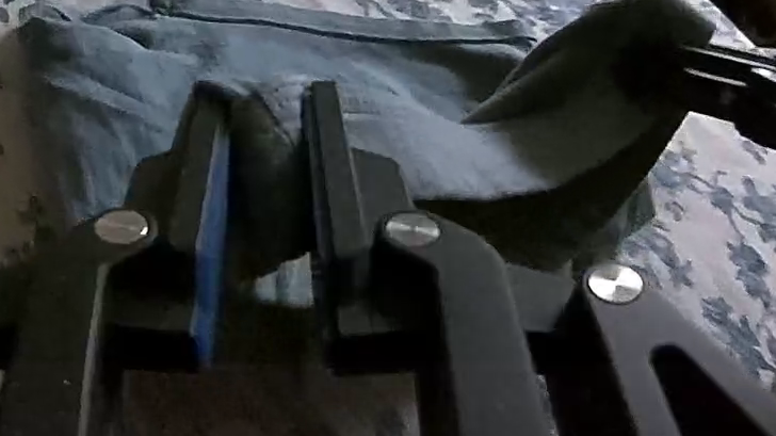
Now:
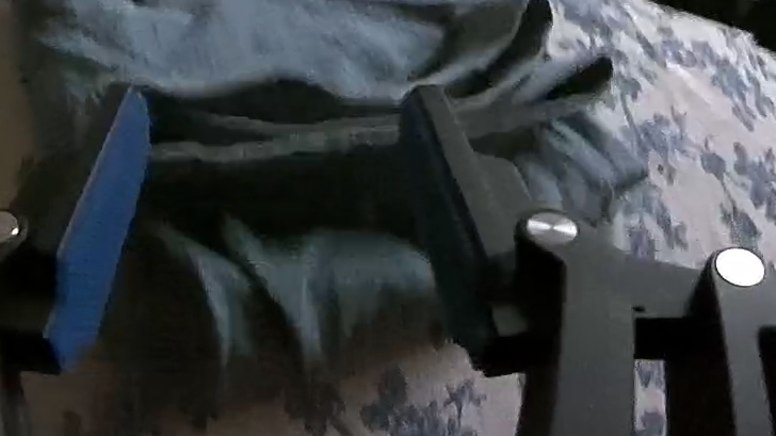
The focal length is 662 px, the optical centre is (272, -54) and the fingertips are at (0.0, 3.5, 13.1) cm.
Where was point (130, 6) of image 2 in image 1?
[137, 48]
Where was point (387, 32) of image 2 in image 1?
[393, 71]
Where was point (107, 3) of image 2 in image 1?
[113, 45]
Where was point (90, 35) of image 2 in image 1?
[95, 77]
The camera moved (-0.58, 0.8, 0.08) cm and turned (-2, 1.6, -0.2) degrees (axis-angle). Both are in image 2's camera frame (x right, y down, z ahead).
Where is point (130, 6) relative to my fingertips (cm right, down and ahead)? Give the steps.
Same point in image 1: (137, 48)
Lens distortion: small
Corrected for the turn = (137, 48) rotated by (2, -1.6, 0.2) degrees = (118, 25)
Parallax in y = 25 − 6 = 19 px
Pixels from centre = 25 − (-54) = 79 px
Depth = (focal length × move down − pixels from centre × move ahead) / parallax = (662 × 0.8 − 79 × 0.08) / 19 = (529.6 − 6.32) / 19 = 523.28 / 19 = 27.5 cm
Right of the camera = (x − centre x) × depth / focal length = (130 − 272) × 27.5 / 662 = -5.9 cm
Down from the camera = (y − centre y) × depth / focal length = (6 − (-54)) × 27.5 / 662 = 2.5 cm
Offset = (right, down, depth) − fingertips = (-5.9, 2.5, 27.5) − (0.0, 3.5, 13.1) = (-5.9, -1.0, 14.4) cm
Between the fingers? no
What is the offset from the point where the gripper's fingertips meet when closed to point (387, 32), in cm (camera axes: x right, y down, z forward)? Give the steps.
Same point in image 1: (393, 71)
Lens distortion: too large to triangulate
Depth ≈ 28.4 cm
Right of the camera = (x − centre x) × depth / focal length = (387 − 272) × 28.4 / 662 = 4.9 cm
Down from the camera = (y − centre y) × depth / focal length = (32 − (-54)) × 28.4 / 662 = 3.7 cm
Offset = (right, down, depth) − fingertips = (4.9, 3.7, 28.4) − (0.0, 3.5, 13.1) = (4.9, 0.2, 15.3) cm
Between the fingers? no
